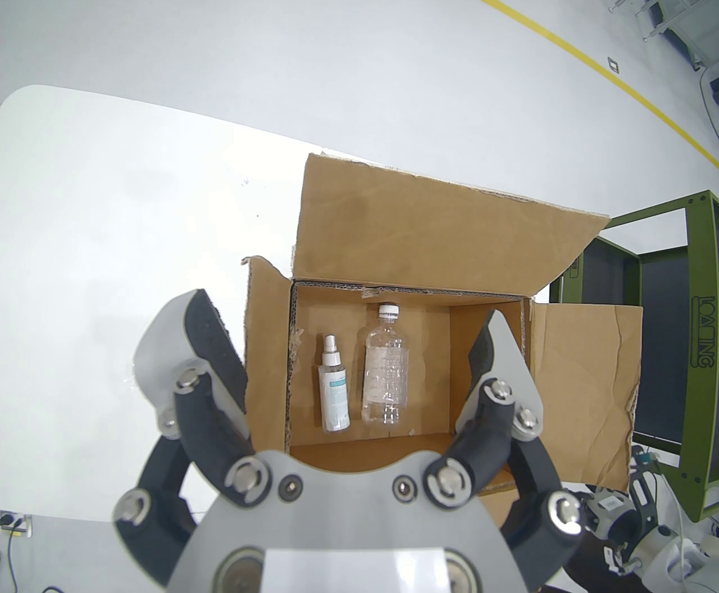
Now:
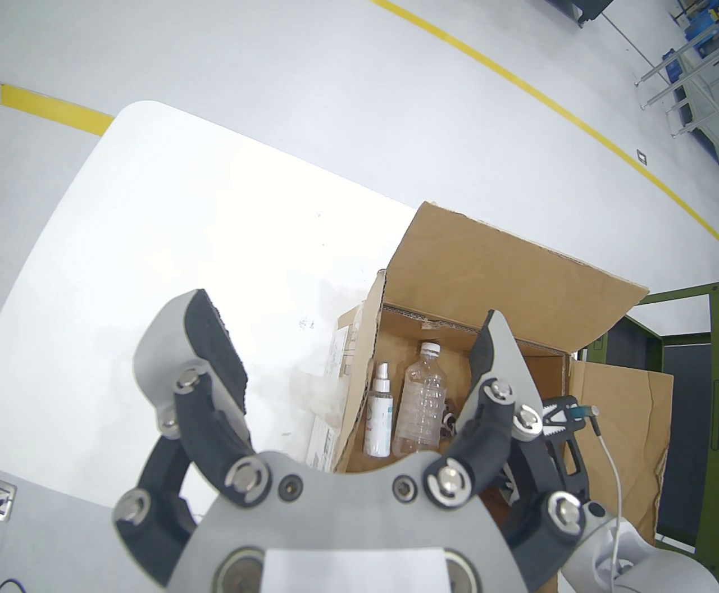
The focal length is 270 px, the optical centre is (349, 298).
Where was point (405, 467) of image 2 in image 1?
on the gripper
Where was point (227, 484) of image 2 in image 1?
on the gripper
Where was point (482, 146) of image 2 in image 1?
[442, 71]
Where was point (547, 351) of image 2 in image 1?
[504, 298]
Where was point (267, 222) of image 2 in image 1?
[184, 200]
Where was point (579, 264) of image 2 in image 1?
[522, 201]
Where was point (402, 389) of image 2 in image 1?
[365, 356]
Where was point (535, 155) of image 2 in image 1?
[500, 75]
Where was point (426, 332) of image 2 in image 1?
[372, 299]
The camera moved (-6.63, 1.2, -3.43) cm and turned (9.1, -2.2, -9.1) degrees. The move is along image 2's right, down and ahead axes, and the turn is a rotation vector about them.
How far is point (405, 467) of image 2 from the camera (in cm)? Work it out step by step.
Same point in image 1: it moves with the camera, so can't triangulate
Depth by eye: about 6.1 cm
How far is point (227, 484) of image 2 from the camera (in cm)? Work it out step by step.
Same point in image 1: it moves with the camera, so can't triangulate
Depth by eye: about 5.7 cm
